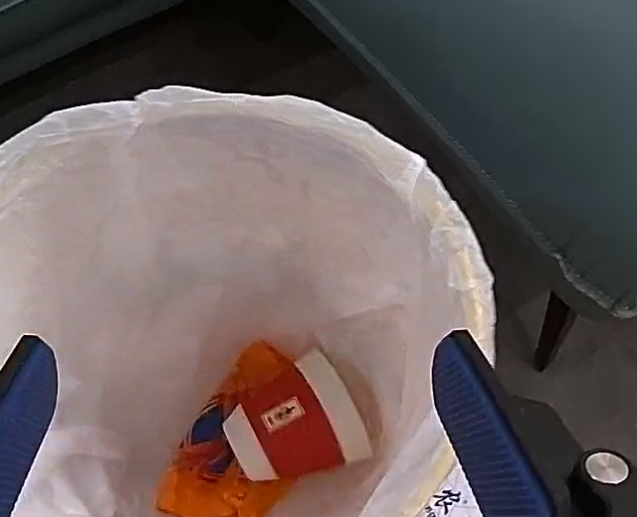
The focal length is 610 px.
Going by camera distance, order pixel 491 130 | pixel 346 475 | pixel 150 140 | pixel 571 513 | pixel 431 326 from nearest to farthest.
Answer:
1. pixel 571 513
2. pixel 431 326
3. pixel 150 140
4. pixel 346 475
5. pixel 491 130

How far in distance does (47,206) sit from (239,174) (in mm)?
105

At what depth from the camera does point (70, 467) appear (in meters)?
0.32

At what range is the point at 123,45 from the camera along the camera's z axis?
1.08 m

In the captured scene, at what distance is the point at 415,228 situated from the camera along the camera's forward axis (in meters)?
0.26

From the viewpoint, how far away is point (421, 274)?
0.885 feet

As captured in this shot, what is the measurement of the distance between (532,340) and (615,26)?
16.07 inches

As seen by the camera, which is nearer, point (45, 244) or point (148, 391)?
point (45, 244)

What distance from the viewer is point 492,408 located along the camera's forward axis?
3.71 inches

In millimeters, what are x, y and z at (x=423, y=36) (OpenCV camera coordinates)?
(92, -184, 492)

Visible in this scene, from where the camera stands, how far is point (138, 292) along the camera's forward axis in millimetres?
376

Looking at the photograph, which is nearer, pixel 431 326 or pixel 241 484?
pixel 431 326

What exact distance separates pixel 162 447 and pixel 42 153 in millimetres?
243

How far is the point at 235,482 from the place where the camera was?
41.7cm

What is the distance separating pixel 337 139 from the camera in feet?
0.93

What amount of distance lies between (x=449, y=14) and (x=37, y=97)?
83.6 centimetres

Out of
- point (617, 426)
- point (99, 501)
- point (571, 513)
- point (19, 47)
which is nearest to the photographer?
point (571, 513)

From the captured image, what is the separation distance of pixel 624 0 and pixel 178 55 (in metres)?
0.83

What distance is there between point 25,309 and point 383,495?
0.702 ft

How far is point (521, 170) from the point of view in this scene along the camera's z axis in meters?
0.43

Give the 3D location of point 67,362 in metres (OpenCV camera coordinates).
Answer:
(-0.150, 0.066, 0.350)

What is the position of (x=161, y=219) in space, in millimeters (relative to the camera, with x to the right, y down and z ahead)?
(-89, -22, 346)

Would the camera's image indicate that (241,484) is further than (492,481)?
Yes
